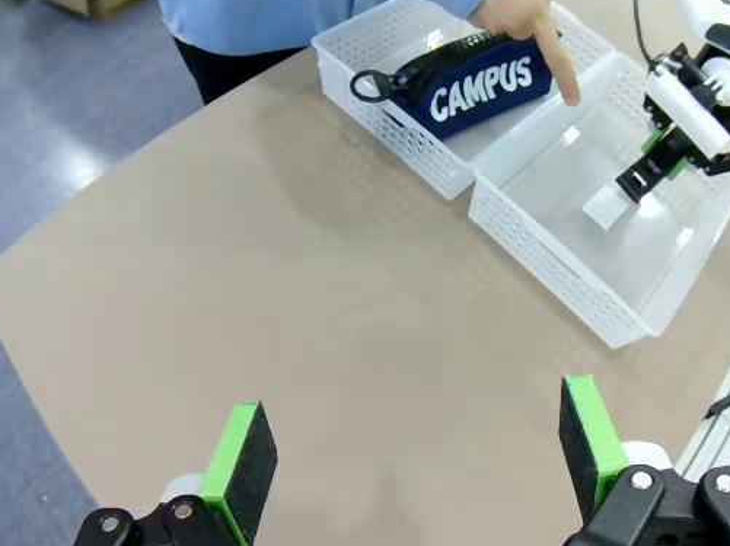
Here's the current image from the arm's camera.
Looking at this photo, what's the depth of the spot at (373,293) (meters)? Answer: 0.465
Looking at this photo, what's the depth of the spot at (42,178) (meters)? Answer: 1.543
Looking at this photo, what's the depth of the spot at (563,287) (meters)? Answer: 0.455
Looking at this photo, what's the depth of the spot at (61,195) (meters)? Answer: 1.521
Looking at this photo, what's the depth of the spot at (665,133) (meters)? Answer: 0.449
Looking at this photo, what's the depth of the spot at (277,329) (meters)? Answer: 0.445
